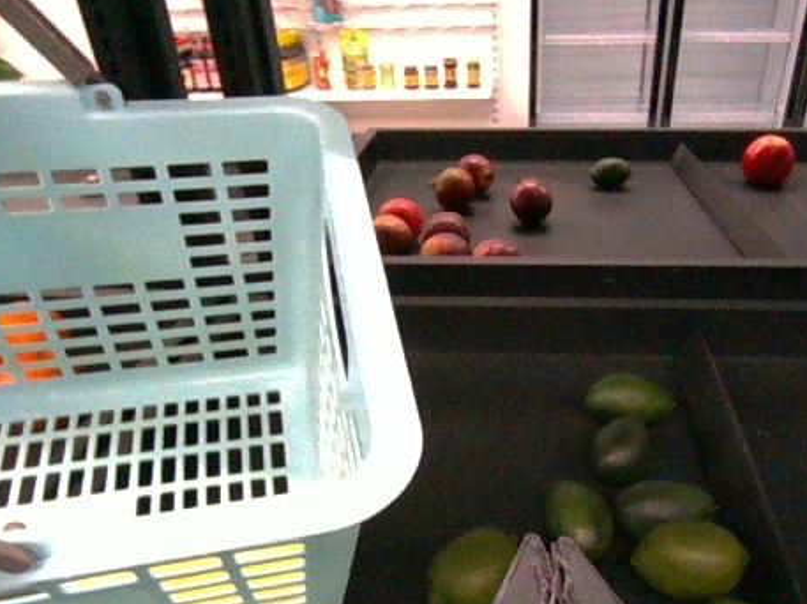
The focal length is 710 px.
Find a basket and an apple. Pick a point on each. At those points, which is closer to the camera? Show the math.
Basket: at (168, 396), depth ≈ 48.1 cm
Apple: at (769, 156), depth ≈ 135.5 cm
Compare the depths: 48.1 < 135.5
Closer: basket
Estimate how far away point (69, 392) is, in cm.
47.1
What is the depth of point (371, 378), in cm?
26.0
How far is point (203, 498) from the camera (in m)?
0.43
